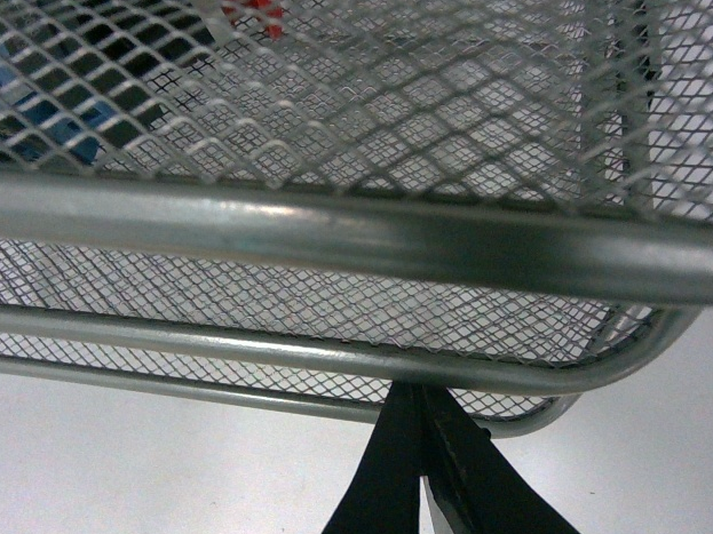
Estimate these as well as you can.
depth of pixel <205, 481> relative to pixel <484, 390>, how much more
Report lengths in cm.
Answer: 10.5
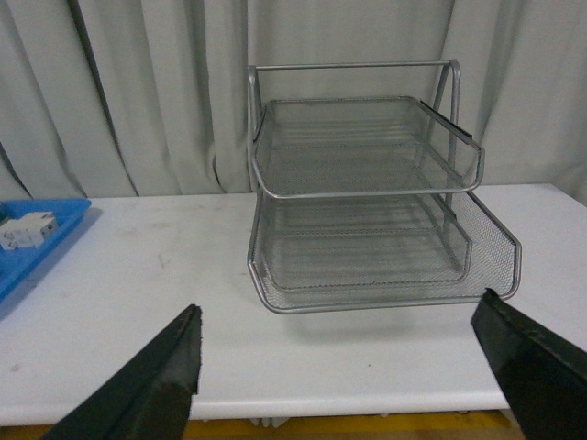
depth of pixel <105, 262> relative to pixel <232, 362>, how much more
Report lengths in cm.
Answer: 17.3
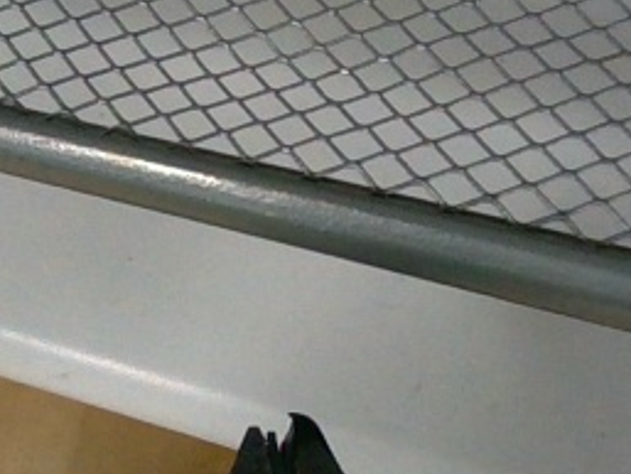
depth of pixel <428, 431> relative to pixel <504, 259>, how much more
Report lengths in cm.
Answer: 7.3
